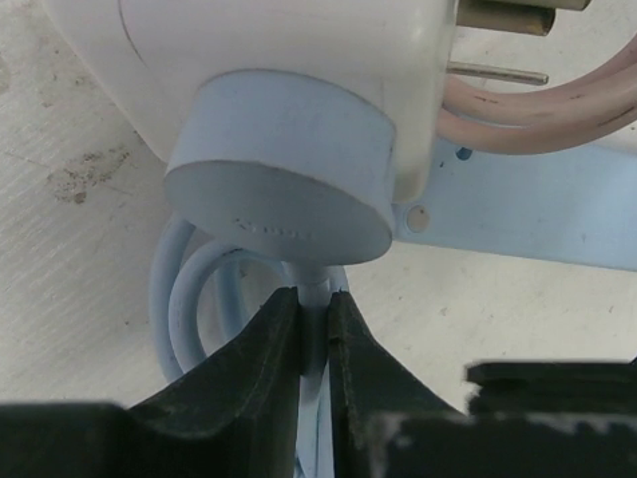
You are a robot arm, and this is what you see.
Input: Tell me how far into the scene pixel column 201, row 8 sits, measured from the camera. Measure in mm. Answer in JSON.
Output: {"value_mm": 75}
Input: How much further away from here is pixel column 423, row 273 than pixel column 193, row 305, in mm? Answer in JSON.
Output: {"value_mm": 48}
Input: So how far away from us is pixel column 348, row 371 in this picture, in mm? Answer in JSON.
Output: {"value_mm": 91}
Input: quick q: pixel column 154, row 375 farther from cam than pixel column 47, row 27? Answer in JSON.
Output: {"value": true}
